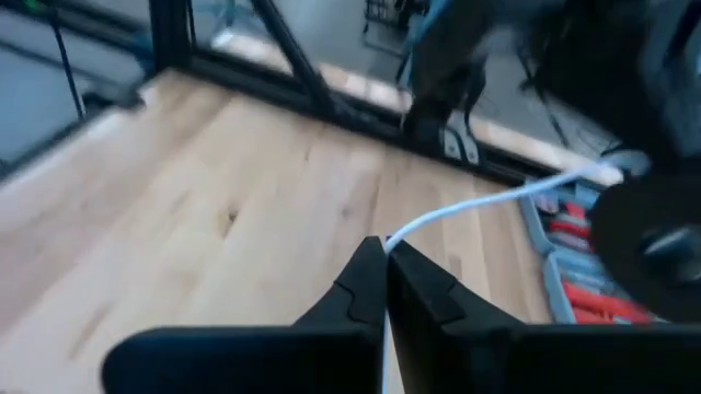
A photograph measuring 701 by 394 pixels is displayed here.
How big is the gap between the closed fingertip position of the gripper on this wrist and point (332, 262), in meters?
0.234

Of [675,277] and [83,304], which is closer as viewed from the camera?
[675,277]

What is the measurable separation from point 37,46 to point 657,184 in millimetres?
645

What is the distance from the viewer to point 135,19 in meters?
0.531

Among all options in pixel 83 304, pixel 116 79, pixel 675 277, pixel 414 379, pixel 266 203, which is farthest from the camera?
pixel 116 79

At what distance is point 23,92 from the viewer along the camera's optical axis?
0.388 metres

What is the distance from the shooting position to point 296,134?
468mm

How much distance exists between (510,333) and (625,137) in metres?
0.162

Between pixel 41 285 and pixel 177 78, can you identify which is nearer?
pixel 41 285

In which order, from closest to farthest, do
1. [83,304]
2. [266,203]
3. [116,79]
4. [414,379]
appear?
[414,379] < [83,304] < [266,203] < [116,79]

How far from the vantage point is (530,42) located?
0.149m

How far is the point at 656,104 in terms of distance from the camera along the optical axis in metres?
0.141

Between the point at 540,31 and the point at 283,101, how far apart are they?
1.303 feet

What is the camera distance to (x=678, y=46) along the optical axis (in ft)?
0.460

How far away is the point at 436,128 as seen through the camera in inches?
19.28

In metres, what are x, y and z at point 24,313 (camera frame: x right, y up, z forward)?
(-0.221, -0.081, 0.237)

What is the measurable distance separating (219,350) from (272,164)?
15.43 inches

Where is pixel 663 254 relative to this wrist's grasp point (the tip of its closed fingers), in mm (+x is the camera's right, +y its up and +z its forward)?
(110, -4, 25)

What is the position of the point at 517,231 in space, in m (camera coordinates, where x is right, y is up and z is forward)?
(0.215, -0.047, 0.448)

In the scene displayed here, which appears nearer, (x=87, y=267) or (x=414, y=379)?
(x=414, y=379)

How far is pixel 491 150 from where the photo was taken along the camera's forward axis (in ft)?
1.782

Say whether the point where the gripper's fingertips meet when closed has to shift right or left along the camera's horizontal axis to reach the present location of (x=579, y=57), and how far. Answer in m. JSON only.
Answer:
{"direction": "right", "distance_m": 0.087}

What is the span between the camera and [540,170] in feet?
1.781

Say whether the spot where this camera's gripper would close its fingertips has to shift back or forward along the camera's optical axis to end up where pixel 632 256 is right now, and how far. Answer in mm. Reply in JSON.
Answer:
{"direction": "forward", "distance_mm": 31}

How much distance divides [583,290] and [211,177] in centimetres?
41.4

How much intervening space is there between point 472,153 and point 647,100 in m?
0.373

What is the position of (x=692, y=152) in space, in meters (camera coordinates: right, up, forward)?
(0.142, 0.017, 0.143)
